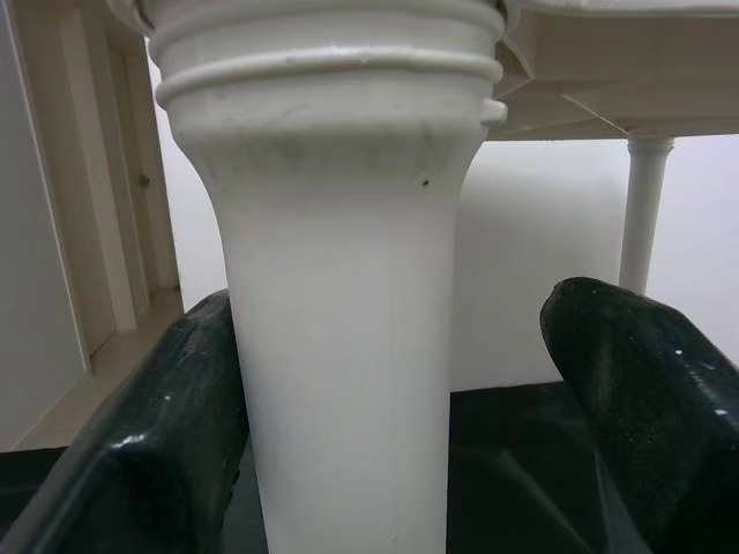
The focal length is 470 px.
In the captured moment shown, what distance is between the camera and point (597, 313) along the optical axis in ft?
0.256

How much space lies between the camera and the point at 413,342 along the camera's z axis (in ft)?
0.212

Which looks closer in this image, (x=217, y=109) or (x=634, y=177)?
(x=217, y=109)

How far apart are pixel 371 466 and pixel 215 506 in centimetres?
2.4

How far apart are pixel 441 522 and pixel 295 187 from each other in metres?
0.063

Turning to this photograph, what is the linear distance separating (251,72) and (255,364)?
0.040m

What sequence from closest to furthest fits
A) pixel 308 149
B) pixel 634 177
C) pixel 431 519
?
1. pixel 308 149
2. pixel 431 519
3. pixel 634 177

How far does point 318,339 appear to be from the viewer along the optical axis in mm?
63

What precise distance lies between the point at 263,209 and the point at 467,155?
28 mm

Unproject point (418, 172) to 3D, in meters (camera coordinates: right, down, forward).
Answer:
(0.006, -0.013, 0.059)

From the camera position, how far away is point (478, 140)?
6.3 centimetres

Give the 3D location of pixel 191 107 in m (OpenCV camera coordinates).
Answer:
(-0.024, -0.022, 0.060)

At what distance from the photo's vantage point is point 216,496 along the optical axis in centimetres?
6.9

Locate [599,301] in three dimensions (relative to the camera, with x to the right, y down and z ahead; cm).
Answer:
(3.8, 0.4, 7.9)

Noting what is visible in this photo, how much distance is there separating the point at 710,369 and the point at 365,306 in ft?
0.146

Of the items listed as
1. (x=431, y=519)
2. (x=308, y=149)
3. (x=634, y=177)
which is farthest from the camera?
(x=634, y=177)

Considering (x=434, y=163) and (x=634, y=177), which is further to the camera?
(x=634, y=177)

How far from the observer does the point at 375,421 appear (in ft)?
0.219

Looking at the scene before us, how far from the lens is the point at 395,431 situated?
0.224 ft

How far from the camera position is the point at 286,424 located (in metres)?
0.070

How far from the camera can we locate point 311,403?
0.067 meters

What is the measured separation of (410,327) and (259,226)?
0.024 meters
